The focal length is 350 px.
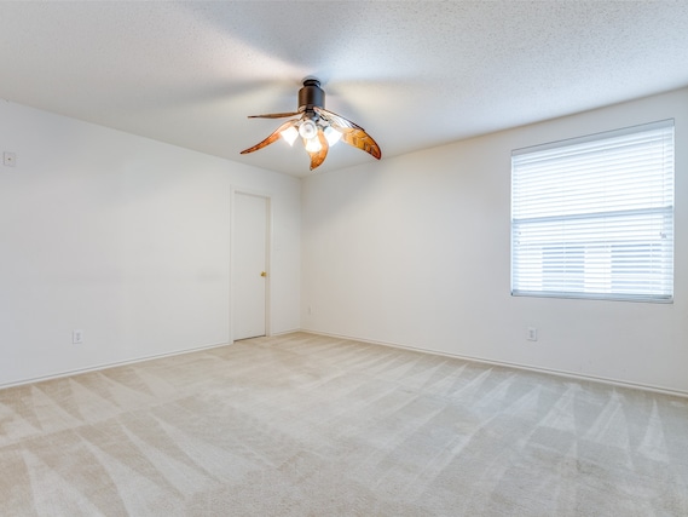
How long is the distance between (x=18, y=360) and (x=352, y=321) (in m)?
3.68

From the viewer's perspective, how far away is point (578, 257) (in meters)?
3.47

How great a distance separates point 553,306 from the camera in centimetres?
355

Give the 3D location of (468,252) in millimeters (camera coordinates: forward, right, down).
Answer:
(4066, 1421, -69)

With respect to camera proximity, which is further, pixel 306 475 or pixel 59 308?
pixel 59 308

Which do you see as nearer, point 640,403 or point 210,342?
point 640,403

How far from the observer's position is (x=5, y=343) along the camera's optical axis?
9.55ft

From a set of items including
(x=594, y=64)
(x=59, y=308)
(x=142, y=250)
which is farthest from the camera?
(x=142, y=250)

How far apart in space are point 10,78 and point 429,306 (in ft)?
14.8

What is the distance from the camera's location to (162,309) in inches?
158

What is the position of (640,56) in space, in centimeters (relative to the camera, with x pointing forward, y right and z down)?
(249, 203, -139)

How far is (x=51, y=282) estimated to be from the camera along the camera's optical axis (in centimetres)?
317

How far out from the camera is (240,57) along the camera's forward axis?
2.37 m

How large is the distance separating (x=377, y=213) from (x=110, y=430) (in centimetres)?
374

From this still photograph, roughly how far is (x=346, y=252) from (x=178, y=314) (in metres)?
2.42

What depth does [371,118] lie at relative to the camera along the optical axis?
3.43 meters

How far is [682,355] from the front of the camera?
9.81 feet

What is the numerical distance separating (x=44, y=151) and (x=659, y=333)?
574 centimetres

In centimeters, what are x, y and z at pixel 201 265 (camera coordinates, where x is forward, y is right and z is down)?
(439, -184, 9)

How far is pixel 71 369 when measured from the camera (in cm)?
328

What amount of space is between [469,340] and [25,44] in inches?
181

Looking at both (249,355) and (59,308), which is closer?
(59,308)

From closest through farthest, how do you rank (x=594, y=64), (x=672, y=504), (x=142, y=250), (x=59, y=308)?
(x=672, y=504) < (x=594, y=64) < (x=59, y=308) < (x=142, y=250)
